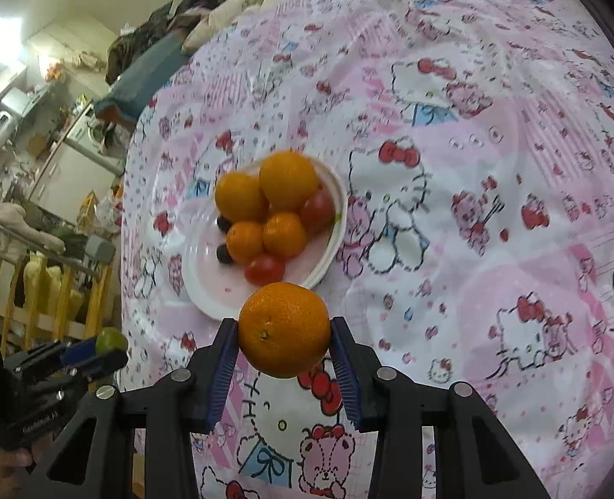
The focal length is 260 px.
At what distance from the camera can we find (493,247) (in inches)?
6.79

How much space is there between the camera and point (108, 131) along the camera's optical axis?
0.62 meters

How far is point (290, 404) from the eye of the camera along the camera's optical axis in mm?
191

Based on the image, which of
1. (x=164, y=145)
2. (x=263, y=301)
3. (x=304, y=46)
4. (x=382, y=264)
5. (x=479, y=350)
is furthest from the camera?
(x=164, y=145)

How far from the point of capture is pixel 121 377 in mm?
272

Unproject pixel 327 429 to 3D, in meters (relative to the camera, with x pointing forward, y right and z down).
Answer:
(0.166, 0.018, 0.135)

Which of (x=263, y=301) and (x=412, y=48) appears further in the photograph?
(x=412, y=48)

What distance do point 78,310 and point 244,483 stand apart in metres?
1.86

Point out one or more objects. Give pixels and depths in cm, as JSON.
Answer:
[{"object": "orange", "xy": [284, 330], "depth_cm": 10.7}, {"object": "white plate", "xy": [204, 285], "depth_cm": 26.8}]

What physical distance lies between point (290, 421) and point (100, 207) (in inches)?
82.28

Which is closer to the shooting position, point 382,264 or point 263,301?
point 263,301

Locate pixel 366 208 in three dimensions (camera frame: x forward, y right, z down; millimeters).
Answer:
(232, 54, -37)

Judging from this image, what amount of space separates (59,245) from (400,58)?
5.120ft

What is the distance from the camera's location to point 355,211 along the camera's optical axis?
0.24 m

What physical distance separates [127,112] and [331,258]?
54.7cm

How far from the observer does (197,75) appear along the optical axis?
1.531ft

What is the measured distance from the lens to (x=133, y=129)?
0.47m

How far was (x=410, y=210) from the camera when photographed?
8.09 inches
